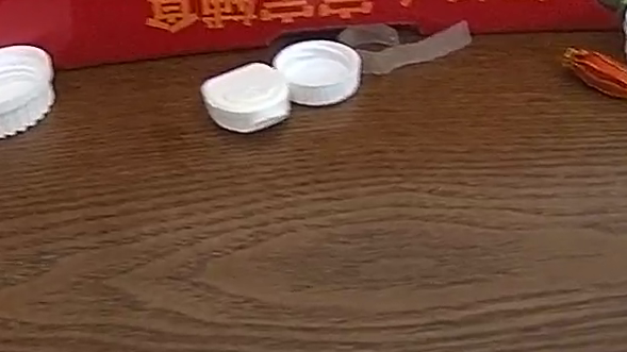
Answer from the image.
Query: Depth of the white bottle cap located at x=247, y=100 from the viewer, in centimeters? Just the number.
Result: 25.4
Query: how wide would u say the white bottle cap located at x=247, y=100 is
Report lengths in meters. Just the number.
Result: 0.028
